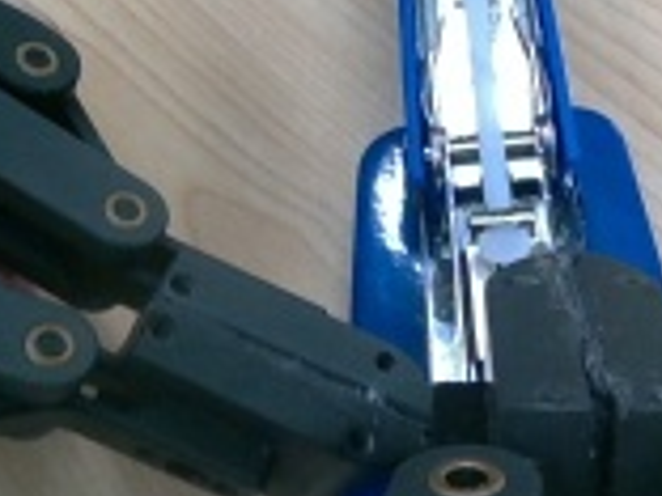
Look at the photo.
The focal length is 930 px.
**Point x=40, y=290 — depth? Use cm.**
approx. 12.6 cm

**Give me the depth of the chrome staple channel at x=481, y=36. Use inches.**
approx. 5.8 in

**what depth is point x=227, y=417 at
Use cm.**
approx. 11.1 cm

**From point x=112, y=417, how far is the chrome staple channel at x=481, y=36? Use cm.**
approx. 8.1 cm

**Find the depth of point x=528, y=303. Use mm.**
approx. 89 mm

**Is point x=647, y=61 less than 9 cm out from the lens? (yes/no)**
no

